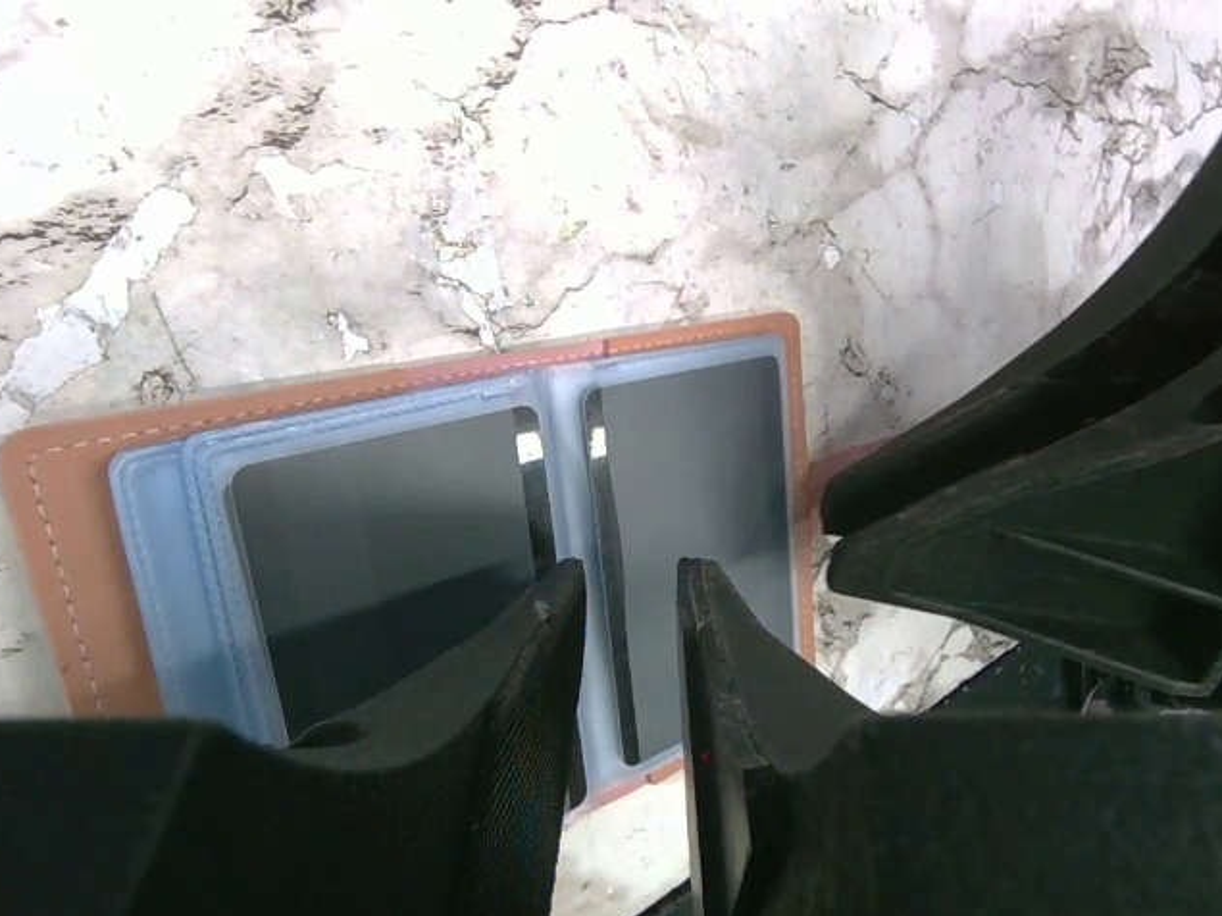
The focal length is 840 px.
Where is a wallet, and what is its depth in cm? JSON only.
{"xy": [281, 534], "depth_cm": 13.2}
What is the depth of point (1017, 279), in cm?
27.6
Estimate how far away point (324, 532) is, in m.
0.14
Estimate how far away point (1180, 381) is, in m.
0.15
